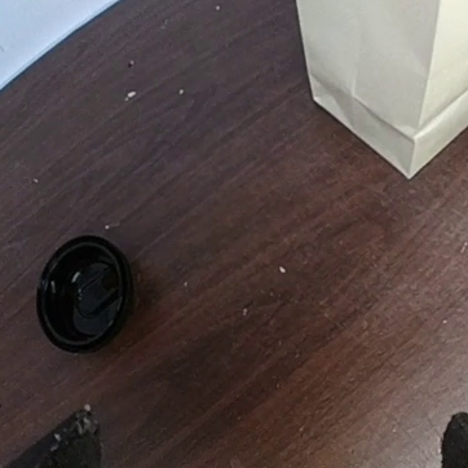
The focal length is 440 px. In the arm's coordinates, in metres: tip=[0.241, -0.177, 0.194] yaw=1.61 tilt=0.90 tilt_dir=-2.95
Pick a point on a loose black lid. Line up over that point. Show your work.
Loose black lid: at (84, 294)
Where the gripper would land: (323, 427)
Error right in the picture ~ -0.183 m
Error up in the picture ~ 0.093 m
Picture right, in the arm's axes = (cos(yaw), sin(yaw)) = (cos(1.61), sin(1.61)) = (-0.039, 0.999)
Picture up, in the arm's axes = (-sin(yaw), cos(yaw)) = (-0.999, -0.039)
Move = error right * picture right + error up * picture up = -0.183 * (-0.039, 0.999) + 0.093 * (-0.999, -0.039) = (-0.086, -0.186) m
Goal = tip + move = (0.241, -0.177) + (-0.086, -0.186) = (0.155, -0.363) m
Distance to move = sqrt((-0.086)**2 + (-0.186)**2) = 0.205 m
Already lined up (within 0.02 m)? 0.205 >= 0.02, so no
